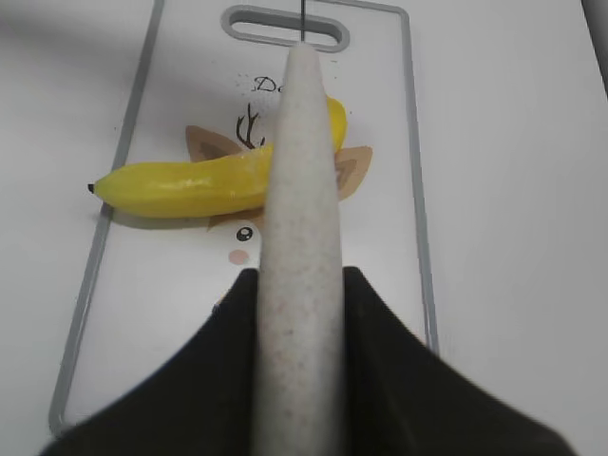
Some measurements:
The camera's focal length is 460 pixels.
pixel (355, 182) to the pale knife handle at (302, 237) depth separation (inches) = 9.4
the pale knife handle at (302, 237) → pixel (229, 318) length (inches) = 0.9
pixel (229, 318) or pixel (38, 439) nearer camera = pixel (229, 318)
range to pixel (397, 146) (inches) = 13.9
farther from camera (pixel (258, 71) vs pixel (127, 338)) = pixel (258, 71)
measured distance pixel (396, 162) to pixel (258, 71) (inches) = 5.2
camera range to pixel (396, 162) (inches) = 13.7
